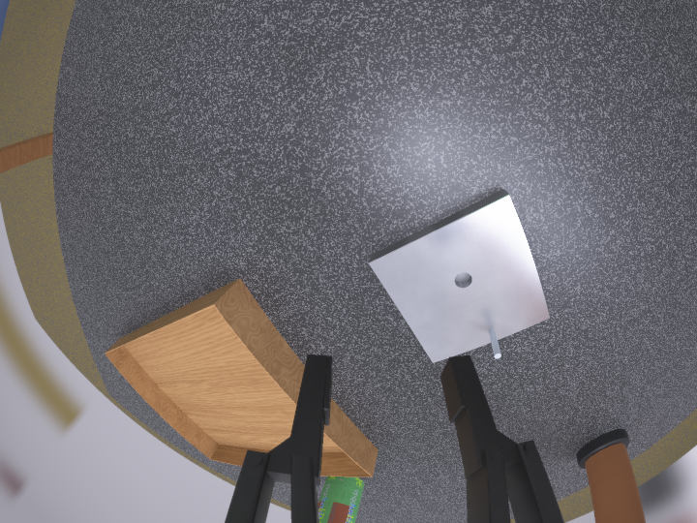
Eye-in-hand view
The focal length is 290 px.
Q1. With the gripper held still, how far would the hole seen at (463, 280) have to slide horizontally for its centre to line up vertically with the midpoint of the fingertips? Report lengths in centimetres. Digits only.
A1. 4

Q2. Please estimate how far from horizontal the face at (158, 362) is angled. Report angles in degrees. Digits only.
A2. 0

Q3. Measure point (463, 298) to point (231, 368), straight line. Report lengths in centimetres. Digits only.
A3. 27

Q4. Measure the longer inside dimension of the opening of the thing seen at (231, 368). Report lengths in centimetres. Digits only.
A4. 35

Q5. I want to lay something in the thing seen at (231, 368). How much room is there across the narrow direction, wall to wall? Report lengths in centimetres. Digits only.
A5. 29

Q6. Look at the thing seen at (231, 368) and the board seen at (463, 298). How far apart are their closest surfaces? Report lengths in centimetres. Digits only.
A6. 12

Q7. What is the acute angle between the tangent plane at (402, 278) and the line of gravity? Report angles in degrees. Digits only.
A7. 90

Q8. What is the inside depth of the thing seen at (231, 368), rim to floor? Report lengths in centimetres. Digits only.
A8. 4

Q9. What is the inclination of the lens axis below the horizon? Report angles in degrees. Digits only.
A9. 60

